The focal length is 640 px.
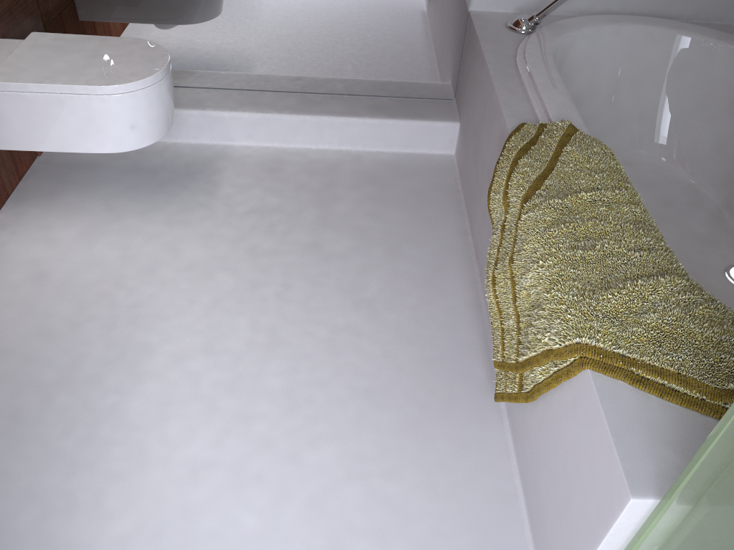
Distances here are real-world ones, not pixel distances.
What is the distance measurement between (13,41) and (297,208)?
37.9 inches

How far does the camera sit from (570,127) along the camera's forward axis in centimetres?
148

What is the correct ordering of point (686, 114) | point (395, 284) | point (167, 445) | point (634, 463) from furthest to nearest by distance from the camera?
1. point (686, 114)
2. point (395, 284)
3. point (167, 445)
4. point (634, 463)

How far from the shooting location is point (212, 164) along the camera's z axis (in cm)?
219

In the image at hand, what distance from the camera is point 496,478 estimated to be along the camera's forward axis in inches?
53.8

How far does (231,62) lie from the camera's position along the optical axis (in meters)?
2.25

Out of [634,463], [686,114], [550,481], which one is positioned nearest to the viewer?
[634,463]

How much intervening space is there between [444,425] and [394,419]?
116 mm

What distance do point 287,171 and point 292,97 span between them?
12.4 inches

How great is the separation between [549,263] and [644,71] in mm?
1286

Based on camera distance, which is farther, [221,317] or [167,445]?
[221,317]

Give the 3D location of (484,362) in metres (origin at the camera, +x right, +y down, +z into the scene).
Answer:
(0.30, 0.22, 1.60)

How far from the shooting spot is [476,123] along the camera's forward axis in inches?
77.3

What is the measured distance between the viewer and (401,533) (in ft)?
4.15

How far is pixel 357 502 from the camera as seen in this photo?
131 centimetres

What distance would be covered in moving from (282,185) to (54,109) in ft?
2.33

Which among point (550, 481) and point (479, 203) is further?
point (479, 203)

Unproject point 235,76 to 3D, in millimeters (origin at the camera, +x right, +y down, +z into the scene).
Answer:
(-473, -716, 2287)

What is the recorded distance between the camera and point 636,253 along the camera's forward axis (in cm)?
113

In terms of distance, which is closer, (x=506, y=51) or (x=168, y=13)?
(x=506, y=51)

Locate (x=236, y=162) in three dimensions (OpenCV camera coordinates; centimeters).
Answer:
(-45, -39, 221)

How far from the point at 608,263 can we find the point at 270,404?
80 centimetres

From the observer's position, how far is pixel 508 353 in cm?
133
